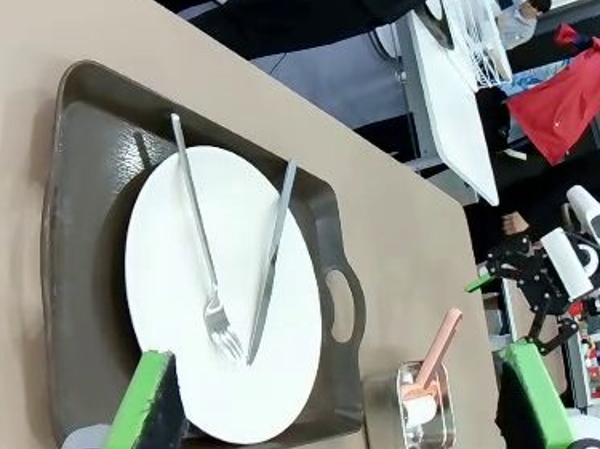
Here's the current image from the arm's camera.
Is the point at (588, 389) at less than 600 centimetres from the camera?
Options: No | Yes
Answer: Yes
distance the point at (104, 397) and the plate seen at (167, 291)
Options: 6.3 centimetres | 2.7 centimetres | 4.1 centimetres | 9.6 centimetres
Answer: 9.6 centimetres
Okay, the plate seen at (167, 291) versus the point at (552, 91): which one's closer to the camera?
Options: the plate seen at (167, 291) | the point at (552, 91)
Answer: the plate seen at (167, 291)
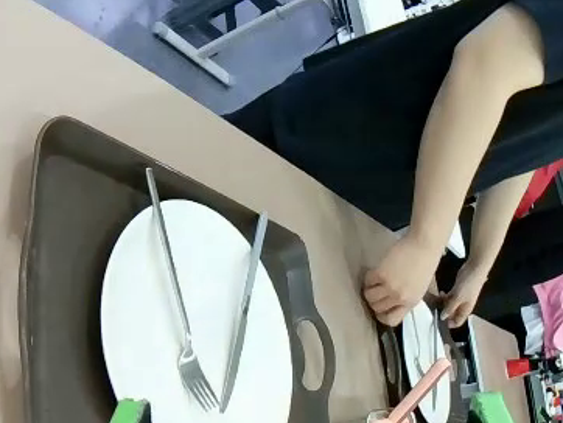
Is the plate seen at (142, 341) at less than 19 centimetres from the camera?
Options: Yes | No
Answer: No
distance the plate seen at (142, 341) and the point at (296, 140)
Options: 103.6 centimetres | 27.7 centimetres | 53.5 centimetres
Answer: 53.5 centimetres
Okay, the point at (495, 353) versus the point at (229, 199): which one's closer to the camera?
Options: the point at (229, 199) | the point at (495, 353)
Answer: the point at (229, 199)
